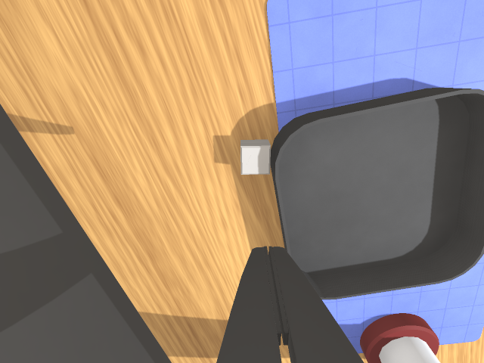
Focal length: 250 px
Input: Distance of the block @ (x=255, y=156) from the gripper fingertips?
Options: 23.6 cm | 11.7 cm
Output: 11.7 cm
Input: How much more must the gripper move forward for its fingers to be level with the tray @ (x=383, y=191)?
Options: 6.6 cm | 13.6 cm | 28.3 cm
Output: 13.6 cm
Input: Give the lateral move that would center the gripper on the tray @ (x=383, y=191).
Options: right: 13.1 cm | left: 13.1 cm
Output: right: 13.1 cm
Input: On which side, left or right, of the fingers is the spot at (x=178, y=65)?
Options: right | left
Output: left
